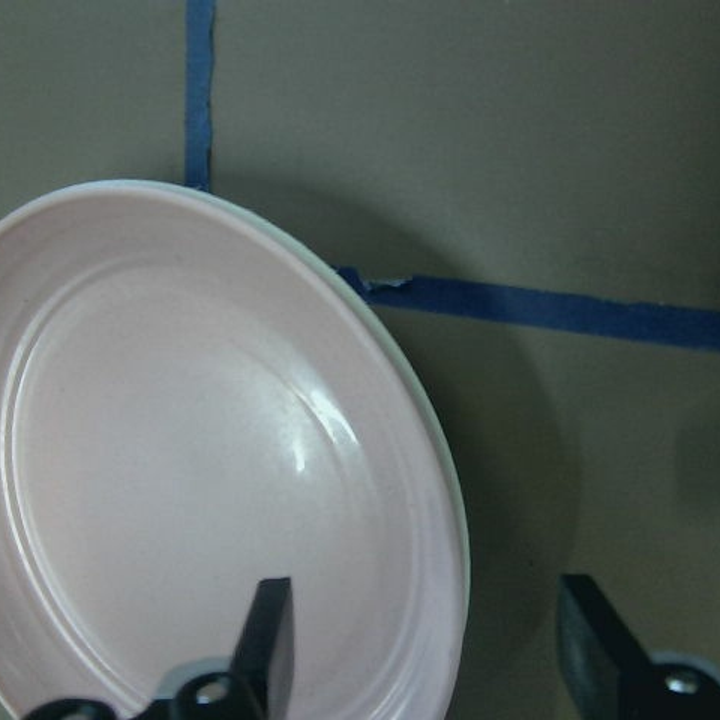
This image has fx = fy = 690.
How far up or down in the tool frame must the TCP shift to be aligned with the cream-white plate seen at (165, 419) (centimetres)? 3.0 cm up
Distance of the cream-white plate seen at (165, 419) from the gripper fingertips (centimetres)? Roughly 11.9 cm
